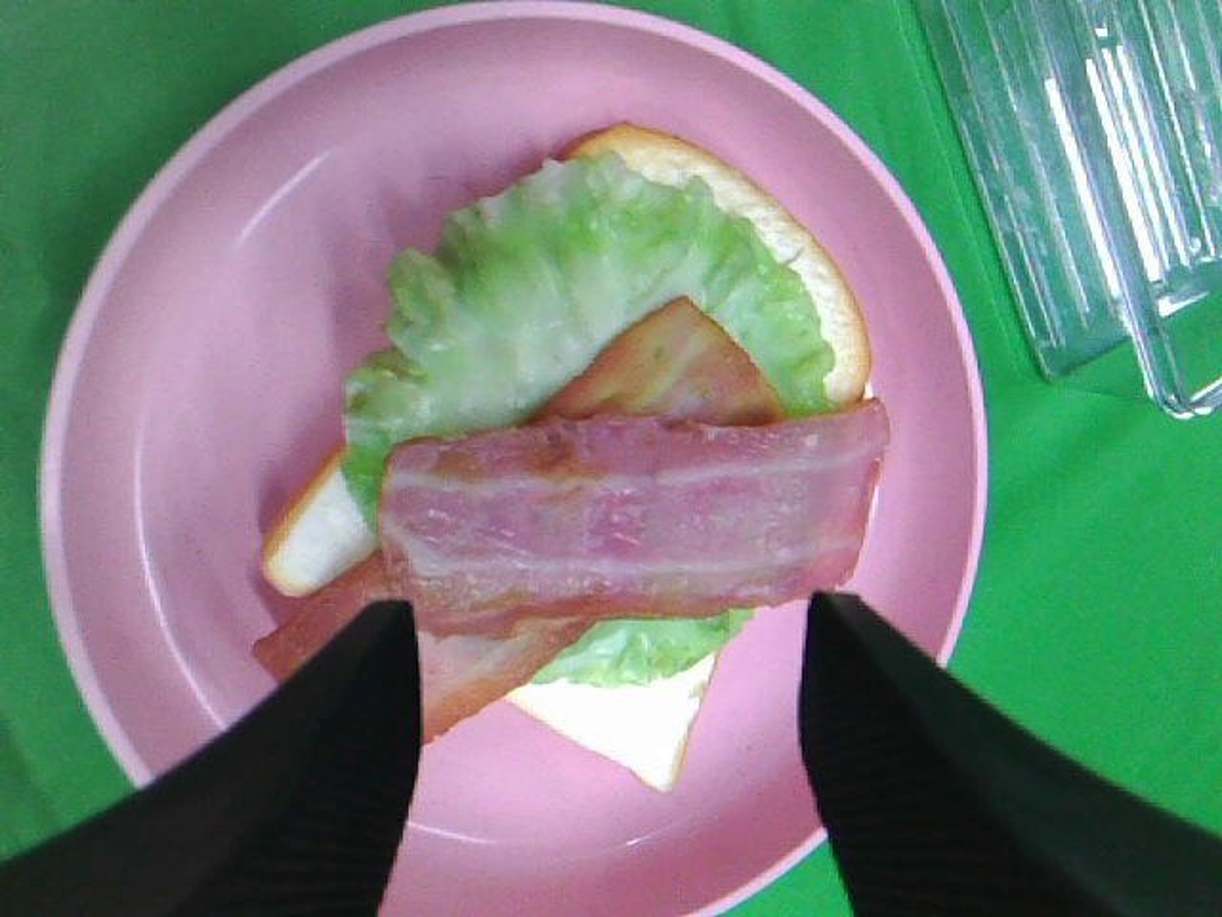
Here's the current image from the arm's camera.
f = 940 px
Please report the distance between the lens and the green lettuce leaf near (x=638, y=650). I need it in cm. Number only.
21.5
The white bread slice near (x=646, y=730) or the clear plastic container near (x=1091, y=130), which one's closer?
white bread slice
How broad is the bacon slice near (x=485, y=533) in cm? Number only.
4.4
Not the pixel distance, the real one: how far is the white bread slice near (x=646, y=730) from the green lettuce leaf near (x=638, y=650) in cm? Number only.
2.1
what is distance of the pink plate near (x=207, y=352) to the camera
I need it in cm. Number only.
19.7
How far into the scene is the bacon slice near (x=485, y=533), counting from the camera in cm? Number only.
19.5
